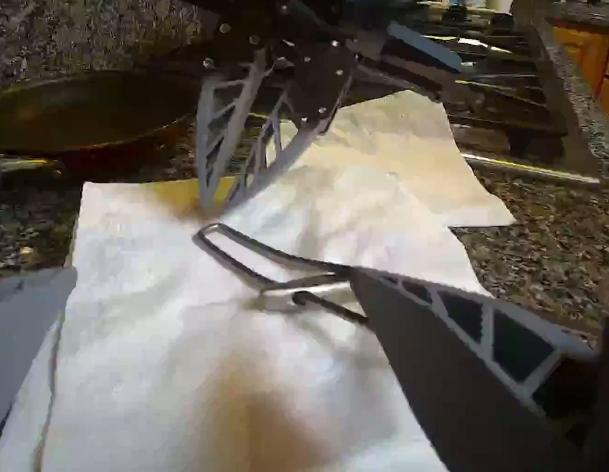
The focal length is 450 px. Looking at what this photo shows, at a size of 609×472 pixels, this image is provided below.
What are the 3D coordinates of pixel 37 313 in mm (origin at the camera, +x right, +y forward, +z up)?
(-59, 94, -19)

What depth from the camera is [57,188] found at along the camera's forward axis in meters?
0.310

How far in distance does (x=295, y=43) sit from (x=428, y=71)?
0.060 meters

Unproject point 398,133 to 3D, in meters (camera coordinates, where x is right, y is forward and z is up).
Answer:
(0.086, 0.407, 0.088)

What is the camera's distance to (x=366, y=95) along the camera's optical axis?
48.6cm

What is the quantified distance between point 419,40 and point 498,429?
0.165 meters

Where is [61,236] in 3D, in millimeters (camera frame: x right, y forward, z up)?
(-151, 266, -5)

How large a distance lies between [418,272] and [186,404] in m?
0.106

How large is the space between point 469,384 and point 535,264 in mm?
233

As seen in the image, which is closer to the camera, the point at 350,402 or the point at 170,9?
the point at 350,402

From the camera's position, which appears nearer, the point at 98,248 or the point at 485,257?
the point at 98,248

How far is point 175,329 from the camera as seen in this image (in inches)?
6.18

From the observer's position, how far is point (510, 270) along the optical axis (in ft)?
0.919

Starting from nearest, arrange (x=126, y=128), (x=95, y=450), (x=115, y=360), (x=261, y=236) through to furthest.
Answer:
(x=95, y=450) < (x=115, y=360) < (x=261, y=236) < (x=126, y=128)

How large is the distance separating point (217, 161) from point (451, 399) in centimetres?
14.7

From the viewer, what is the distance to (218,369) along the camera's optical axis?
5.72 inches

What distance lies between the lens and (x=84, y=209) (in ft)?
0.677

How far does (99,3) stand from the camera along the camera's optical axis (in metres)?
0.498

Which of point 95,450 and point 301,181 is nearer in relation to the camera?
point 95,450

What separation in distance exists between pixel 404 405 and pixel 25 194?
29.1 cm

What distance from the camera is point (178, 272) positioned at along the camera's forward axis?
0.184m

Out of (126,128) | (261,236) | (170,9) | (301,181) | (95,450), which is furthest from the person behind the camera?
(170,9)

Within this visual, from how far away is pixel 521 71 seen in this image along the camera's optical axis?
1.892ft
